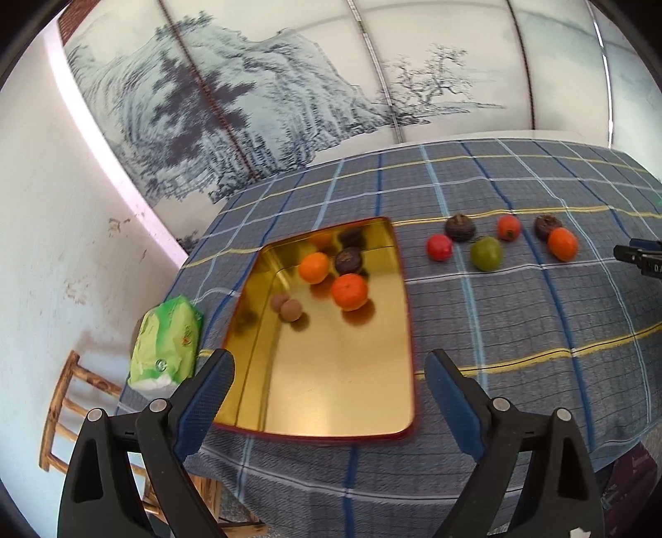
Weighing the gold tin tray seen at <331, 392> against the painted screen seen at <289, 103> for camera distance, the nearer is the gold tin tray.
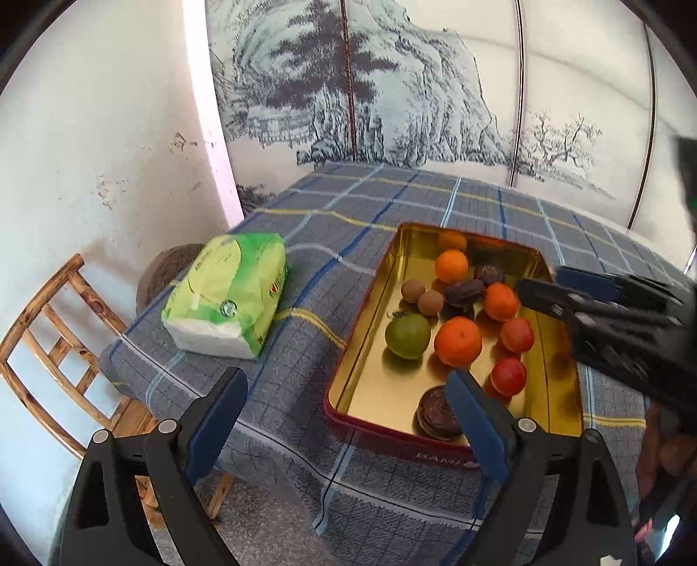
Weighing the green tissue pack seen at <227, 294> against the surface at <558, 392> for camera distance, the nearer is the surface at <558, 392>.
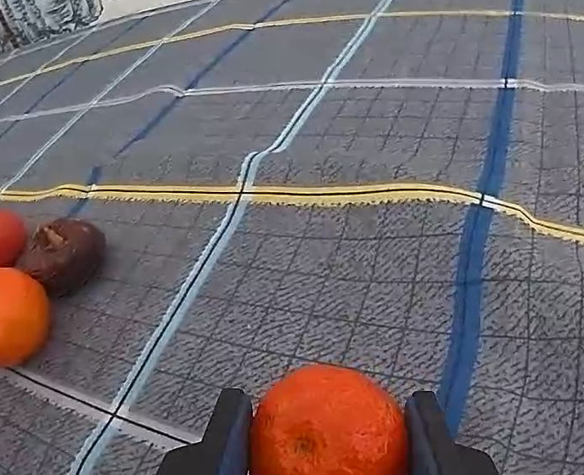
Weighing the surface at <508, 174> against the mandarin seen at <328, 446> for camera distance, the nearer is the mandarin seen at <328, 446>.
